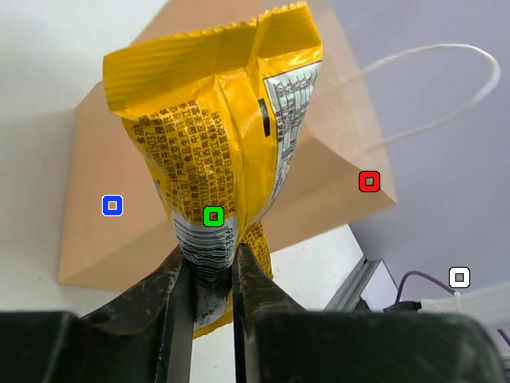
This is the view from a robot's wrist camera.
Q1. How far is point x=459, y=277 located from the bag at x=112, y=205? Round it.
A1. approx. 32 in

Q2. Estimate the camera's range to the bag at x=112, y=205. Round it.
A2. approx. 12 in

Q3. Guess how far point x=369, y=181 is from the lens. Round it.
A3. approx. 10 in

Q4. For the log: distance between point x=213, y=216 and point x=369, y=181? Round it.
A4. approx. 6 in

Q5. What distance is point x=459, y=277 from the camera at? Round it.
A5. approx. 34 in

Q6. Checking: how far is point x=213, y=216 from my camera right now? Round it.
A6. approx. 4 in

